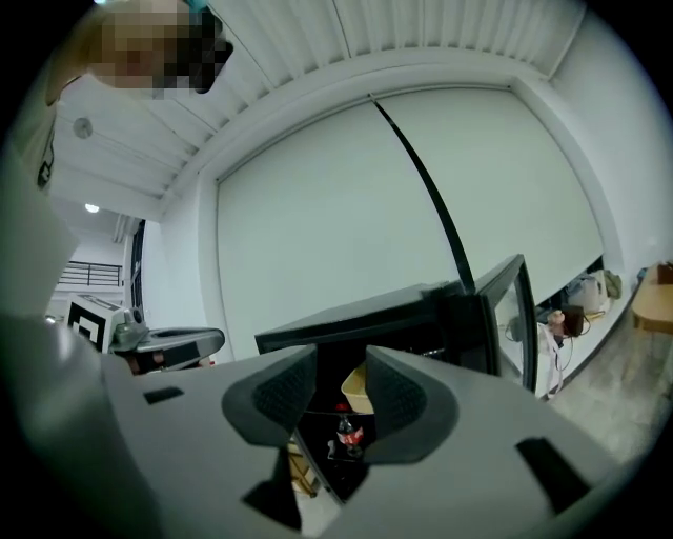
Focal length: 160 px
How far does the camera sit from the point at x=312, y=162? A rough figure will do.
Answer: around 1.09 m
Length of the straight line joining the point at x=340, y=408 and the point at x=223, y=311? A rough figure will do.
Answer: around 1.36 m
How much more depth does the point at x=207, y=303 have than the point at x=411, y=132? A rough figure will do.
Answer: around 0.19 m
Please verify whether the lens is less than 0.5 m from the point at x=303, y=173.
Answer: no
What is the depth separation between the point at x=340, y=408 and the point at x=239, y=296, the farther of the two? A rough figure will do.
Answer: around 0.86 m
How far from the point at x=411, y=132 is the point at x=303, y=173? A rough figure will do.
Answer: around 0.88 m
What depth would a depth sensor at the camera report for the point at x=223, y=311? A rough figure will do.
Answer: around 1.20 m
